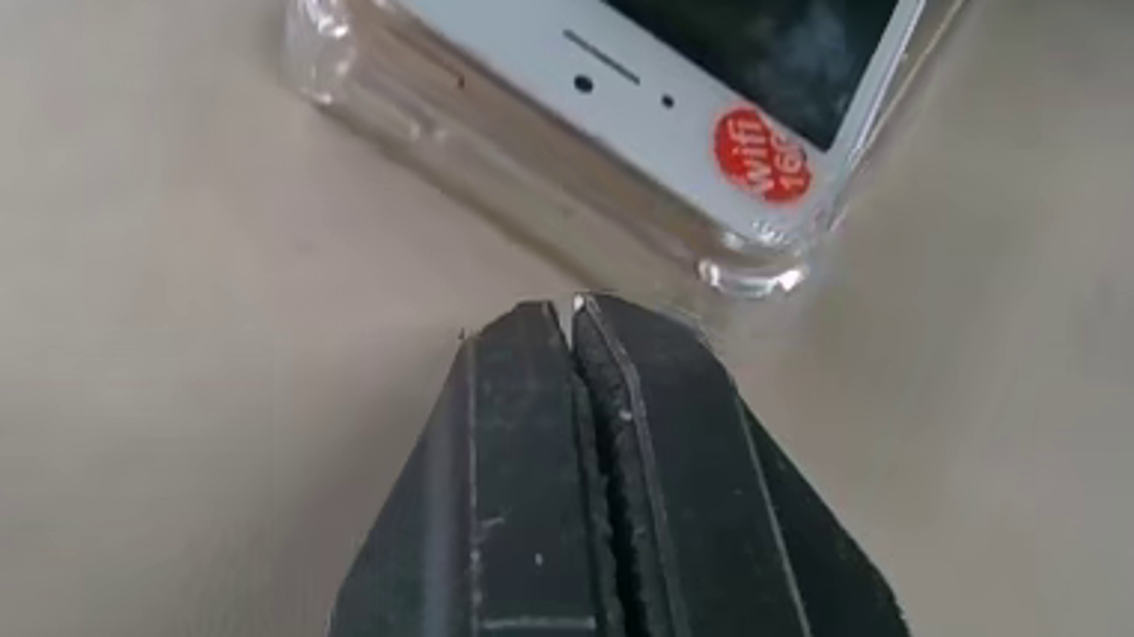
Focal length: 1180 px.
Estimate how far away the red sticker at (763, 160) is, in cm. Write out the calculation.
Physical span ≈ 1.1 cm
Endpoints: (718, 125), (802, 192)
Span in pixels = √((802 - 718)² + (192 - 125)²) = 107 px
Depth = focal length × physical span / span in pixels = 1180 × 1.1 / 107 = 12.1 cm
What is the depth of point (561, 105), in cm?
12.0
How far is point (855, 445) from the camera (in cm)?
11.7
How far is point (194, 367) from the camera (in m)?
0.101
